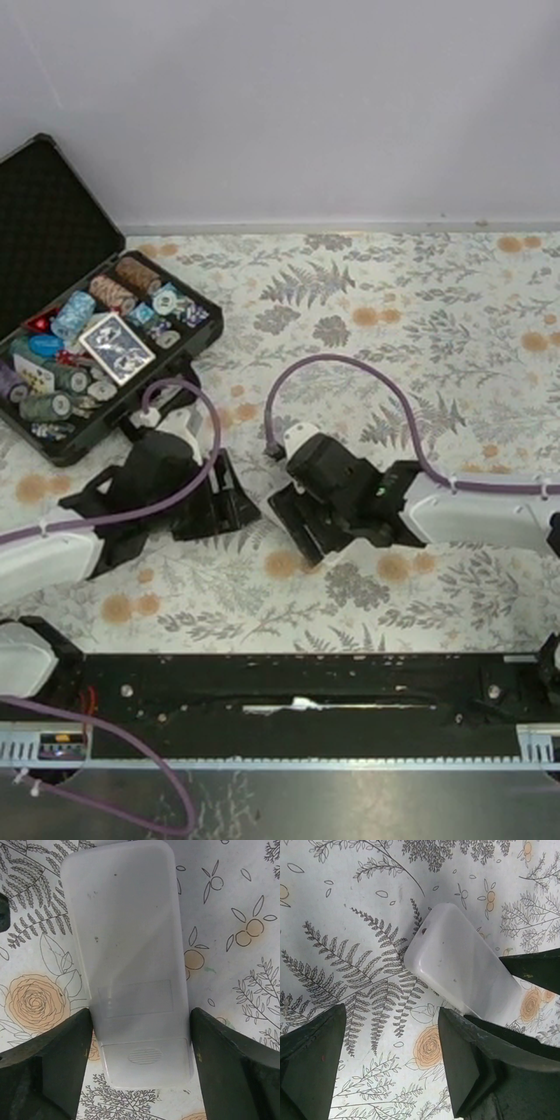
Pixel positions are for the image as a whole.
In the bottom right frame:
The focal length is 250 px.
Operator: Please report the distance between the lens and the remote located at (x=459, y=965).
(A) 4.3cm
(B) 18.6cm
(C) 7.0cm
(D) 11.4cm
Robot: B
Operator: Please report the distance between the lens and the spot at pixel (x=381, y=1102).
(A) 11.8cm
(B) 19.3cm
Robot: B
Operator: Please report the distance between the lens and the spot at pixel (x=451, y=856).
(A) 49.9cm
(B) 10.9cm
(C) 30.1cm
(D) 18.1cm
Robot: D
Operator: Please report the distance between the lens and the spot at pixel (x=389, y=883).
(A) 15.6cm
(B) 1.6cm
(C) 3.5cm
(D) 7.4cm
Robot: A
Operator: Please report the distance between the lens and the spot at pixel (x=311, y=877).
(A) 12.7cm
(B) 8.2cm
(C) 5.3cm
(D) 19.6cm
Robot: A
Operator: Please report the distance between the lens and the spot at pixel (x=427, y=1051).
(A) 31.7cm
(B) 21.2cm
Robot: B
